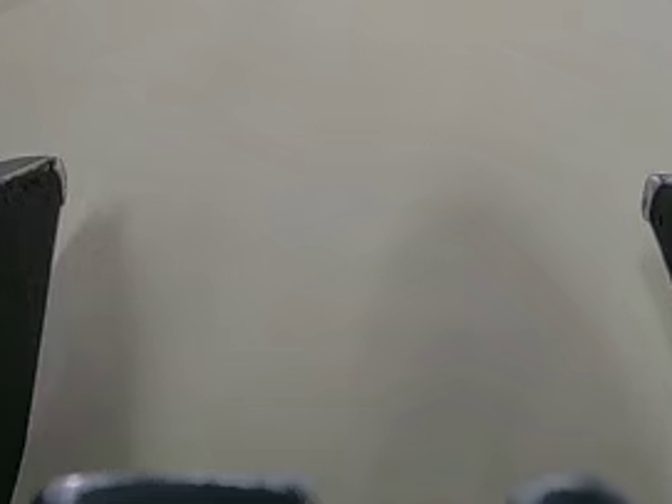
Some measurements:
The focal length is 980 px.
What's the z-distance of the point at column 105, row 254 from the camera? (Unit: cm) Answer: The depth is 12 centimetres.
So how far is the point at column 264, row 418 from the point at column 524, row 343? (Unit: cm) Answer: Straight line: 3 centimetres.
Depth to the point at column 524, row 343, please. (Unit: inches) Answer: Somewhere near 4 inches.
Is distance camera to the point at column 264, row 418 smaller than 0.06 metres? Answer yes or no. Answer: No
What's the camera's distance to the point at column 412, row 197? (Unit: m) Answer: That's 0.13 metres.
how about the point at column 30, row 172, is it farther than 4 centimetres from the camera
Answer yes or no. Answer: Yes
